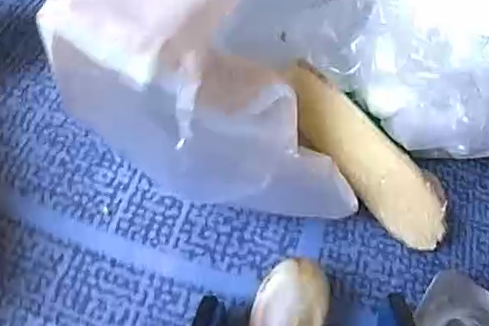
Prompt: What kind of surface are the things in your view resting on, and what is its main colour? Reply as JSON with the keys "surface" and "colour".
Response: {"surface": "patterned cloth", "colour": "blue"}

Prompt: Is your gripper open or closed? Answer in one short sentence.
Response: My gripper looks open, with its dark fingertips set apart.

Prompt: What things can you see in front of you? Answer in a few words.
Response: translucent bag, yellowish strip, clear plastic, rounded pale object, blue cloth

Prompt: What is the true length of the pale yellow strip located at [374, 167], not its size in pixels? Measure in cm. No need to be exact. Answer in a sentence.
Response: It's about 6 centimeters long.

